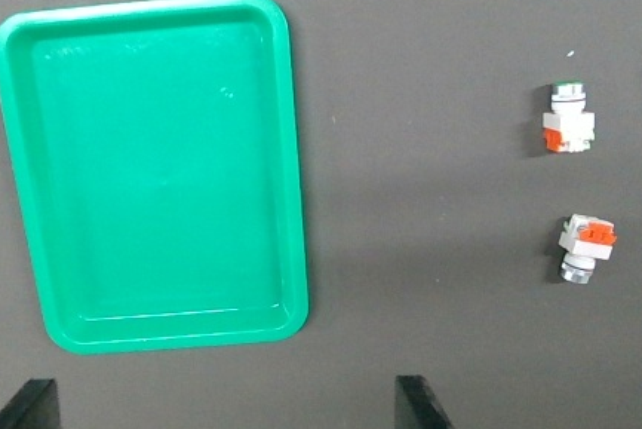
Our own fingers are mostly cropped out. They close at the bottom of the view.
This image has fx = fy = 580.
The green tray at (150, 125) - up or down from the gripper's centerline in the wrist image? Up
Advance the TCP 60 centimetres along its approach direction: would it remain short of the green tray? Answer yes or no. No
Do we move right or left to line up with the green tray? Left
